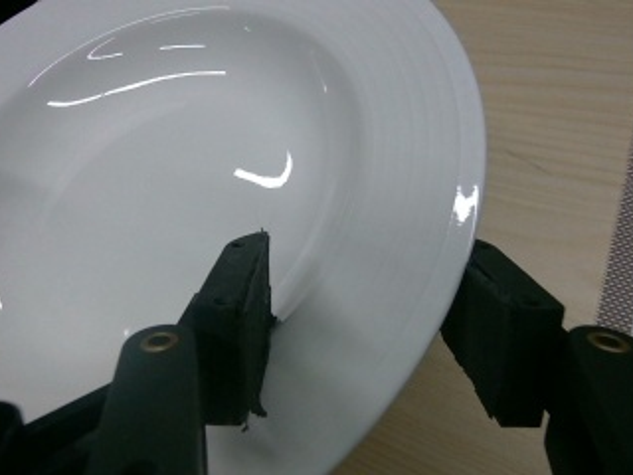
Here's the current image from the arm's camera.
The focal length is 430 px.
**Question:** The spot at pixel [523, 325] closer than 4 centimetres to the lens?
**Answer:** No.

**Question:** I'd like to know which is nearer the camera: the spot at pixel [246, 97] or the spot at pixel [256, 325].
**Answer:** The spot at pixel [256, 325].

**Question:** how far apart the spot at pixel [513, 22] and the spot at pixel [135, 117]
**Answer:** 23 centimetres.

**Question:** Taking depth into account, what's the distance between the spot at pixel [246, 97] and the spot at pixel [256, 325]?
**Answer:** 11 centimetres.

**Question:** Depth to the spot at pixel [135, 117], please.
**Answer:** 17 centimetres.

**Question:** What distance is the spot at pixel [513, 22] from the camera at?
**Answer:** 26 centimetres.

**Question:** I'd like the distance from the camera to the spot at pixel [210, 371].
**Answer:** 7 centimetres.

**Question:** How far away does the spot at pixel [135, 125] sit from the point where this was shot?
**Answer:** 17 centimetres.

